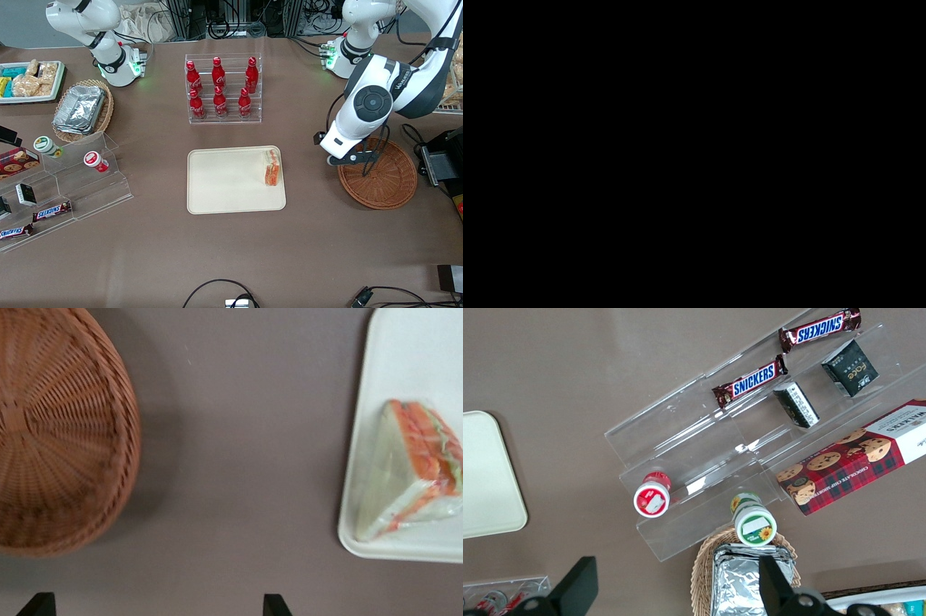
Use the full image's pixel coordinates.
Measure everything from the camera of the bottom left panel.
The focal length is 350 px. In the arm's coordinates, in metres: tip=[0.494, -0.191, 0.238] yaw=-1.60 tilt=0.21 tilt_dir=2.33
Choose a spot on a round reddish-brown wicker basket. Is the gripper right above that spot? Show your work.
Round reddish-brown wicker basket: at (4, 418)
Where the gripper would land: (207, 467)
Gap right in the picture ≈ -0.221 m
Gap up in the picture ≈ 0.056 m
Picture right, in the arm's axes = (cos(yaw), sin(yaw)) = (cos(-1.60), sin(-1.60)) = (-0.029, -1.000)
Picture up, in the arm's axes = (-sin(yaw), cos(yaw)) = (1.000, -0.029)
Move = gap right · picture right + gap up · picture up = -0.221 · (-0.029, -1.000) + 0.056 · (1.000, -0.029) = (0.062, 0.219) m
Target = tip + move = (0.494, -0.191) + (0.062, 0.219) = (0.556, 0.028) m
Length of the move = √(0.062² + 0.219²) = 0.228 m
Lined up (within 0.02 m)? 0.228 ≥ 0.02, so no
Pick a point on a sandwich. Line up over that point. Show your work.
Sandwich: at (413, 471)
Where the gripper would land: (207, 467)
Gap right in the picture ≈ 0.163 m
Gap up in the picture ≈ 0.028 m
Picture right, in the arm's axes = (cos(yaw), sin(yaw)) = (cos(-1.60), sin(-1.60)) = (-0.029, -1.000)
Picture up, in the arm's axes = (-sin(yaw), cos(yaw)) = (1.000, -0.029)
Move = gap right · picture right + gap up · picture up = 0.163 · (-0.029, -1.000) + 0.028 · (1.000, -0.029) = (0.023, -0.164) m
Target = tip + move = (0.494, -0.191) + (0.023, -0.164) = (0.517, -0.355) m
Length of the move = √(0.023² + (-0.164)²) = 0.166 m
Lined up to begin with (within 0.02 m)? 0.166 ≥ 0.02, so no
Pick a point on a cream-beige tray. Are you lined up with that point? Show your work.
Cream-beige tray: at (432, 345)
Where the gripper would land: (207, 467)
Gap right in the picture ≈ 0.204 m
Gap up in the picture ≈ 0.121 m
Picture right, in the arm's axes = (cos(yaw), sin(yaw)) = (cos(-1.60), sin(-1.60)) = (-0.029, -1.000)
Picture up, in the arm's axes = (-sin(yaw), cos(yaw)) = (1.000, -0.029)
Move = gap right · picture right + gap up · picture up = 0.204 · (-0.029, -1.000) + 0.121 · (1.000, -0.029) = (0.115, -0.208) m
Target = tip + move = (0.494, -0.191) + (0.115, -0.208) = (0.609, -0.399) m
Length of the move = √(0.115² + (-0.208)²) = 0.238 m
Lined up (within 0.02 m)? 0.238 ≥ 0.02, so no
